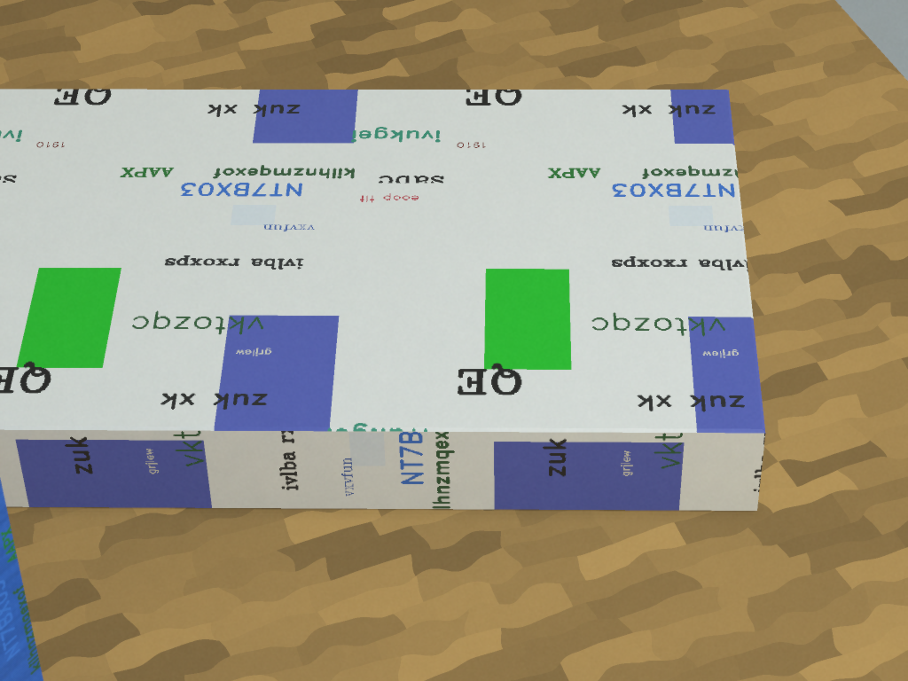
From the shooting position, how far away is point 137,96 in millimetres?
760

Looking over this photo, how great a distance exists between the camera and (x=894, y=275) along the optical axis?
2.427 feet

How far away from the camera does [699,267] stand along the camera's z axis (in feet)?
2.28

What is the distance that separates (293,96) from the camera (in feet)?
2.49

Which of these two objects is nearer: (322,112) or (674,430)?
(674,430)

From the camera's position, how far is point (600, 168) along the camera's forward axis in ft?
2.39

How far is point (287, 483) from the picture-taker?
66.2 cm

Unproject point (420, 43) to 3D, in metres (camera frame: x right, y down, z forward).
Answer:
(-0.012, -0.106, 0.834)

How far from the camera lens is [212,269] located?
2.285 feet

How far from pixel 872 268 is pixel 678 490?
126 millimetres

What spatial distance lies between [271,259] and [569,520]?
0.12m

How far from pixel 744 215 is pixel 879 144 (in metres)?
0.06

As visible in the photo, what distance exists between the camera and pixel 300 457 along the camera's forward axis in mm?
655

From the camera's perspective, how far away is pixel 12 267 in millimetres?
699

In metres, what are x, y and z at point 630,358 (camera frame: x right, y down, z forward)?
(0.050, 0.005, 0.666)

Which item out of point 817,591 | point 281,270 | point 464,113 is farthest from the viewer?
point 464,113

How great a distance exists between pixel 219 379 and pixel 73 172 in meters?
0.11

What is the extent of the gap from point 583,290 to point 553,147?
0.07m

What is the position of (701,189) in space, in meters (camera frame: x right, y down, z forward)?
(0.076, -0.047, 0.720)

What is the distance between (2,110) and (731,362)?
0.26 metres

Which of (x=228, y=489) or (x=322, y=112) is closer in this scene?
(x=228, y=489)

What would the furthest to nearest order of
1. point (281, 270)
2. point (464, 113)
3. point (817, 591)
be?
point (464, 113) > point (281, 270) > point (817, 591)

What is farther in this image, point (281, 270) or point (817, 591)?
point (281, 270)
